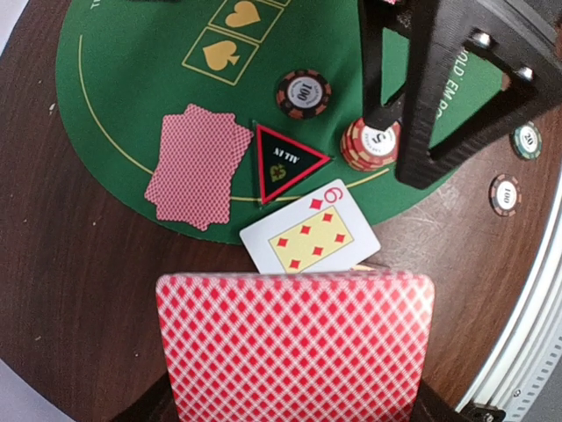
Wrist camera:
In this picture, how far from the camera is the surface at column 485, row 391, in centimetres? 23.8 centimetres.
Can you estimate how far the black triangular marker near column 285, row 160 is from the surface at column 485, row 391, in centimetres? 32.0 centimetres.
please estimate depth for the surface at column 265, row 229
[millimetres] 216 millimetres.
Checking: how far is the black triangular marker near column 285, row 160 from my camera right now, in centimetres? 21.6 centimetres.
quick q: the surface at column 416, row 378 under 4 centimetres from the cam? No.
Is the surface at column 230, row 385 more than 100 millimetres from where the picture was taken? No.
